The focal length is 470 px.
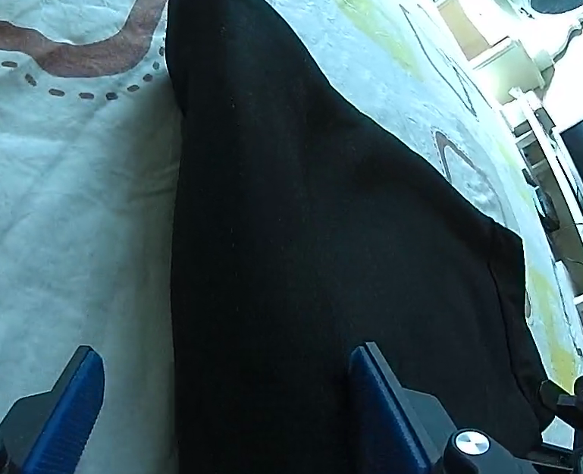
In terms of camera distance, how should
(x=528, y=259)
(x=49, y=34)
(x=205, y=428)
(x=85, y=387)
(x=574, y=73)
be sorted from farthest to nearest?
(x=574, y=73)
(x=528, y=259)
(x=49, y=34)
(x=205, y=428)
(x=85, y=387)

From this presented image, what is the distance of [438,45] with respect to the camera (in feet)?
3.19

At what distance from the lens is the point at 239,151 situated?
0.15 m

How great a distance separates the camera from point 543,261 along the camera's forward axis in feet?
2.63

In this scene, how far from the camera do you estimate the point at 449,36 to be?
1315 millimetres

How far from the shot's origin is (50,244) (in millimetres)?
129

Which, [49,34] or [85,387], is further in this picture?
[49,34]

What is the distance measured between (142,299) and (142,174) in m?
0.05

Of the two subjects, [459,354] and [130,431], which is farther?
[459,354]

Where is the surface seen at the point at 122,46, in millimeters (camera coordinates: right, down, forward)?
(-76, -88, 192)

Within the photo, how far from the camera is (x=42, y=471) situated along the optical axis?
6.7 cm

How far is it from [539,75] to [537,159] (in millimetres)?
585

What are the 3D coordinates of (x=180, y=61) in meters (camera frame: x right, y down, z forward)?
(-0.046, -0.075, 0.185)

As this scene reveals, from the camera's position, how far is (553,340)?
2.007 feet

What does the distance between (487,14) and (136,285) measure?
2694 millimetres

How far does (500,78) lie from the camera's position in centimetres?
222.8

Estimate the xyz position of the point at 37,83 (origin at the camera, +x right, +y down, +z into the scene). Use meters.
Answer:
(-0.093, -0.058, 0.148)

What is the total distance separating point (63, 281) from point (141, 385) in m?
0.04

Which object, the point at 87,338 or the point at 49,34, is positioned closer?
the point at 87,338

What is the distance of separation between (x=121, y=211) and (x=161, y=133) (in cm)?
4.8

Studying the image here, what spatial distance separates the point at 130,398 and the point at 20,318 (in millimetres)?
40

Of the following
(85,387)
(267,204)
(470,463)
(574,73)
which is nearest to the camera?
(470,463)

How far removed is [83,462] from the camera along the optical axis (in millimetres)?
107
